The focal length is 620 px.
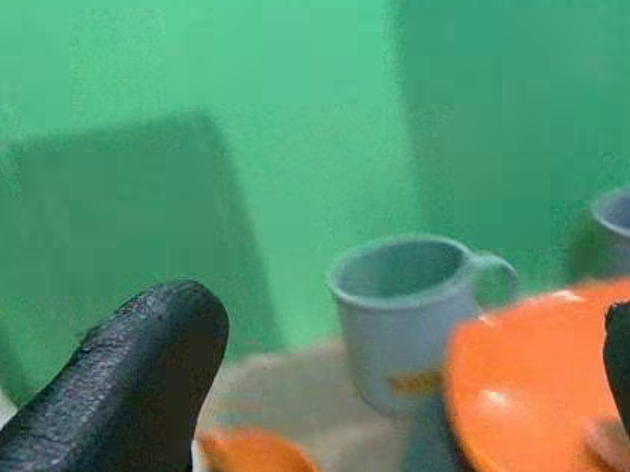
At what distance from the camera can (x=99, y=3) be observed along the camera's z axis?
1.166 feet

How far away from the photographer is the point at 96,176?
390 mm

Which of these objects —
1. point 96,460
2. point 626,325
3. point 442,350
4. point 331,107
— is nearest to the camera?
point 96,460

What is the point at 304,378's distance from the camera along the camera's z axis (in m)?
0.405

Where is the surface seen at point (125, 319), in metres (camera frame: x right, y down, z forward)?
(-0.025, 0.011, 0.082)

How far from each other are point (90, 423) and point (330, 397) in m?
0.328

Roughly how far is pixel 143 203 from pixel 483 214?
0.223 m

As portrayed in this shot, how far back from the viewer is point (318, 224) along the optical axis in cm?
41.0

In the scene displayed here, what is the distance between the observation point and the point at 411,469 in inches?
10.17

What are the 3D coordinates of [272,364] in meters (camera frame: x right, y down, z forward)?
(-0.029, 0.090, 0.428)

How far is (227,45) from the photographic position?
0.368 metres

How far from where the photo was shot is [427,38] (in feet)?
1.221

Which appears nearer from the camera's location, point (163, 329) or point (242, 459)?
point (163, 329)

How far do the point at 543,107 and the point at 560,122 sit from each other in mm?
16

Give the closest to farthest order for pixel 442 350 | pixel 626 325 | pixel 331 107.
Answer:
1. pixel 626 325
2. pixel 442 350
3. pixel 331 107

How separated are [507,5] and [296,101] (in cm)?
13.9

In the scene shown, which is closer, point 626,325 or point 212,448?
point 626,325

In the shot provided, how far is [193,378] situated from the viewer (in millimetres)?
86

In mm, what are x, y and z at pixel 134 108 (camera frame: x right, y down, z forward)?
(-106, -75, 378)

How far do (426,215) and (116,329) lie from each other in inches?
13.73

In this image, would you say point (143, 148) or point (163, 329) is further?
point (143, 148)

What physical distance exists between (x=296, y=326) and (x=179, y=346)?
1.168 ft

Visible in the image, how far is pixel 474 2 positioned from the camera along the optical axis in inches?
14.38
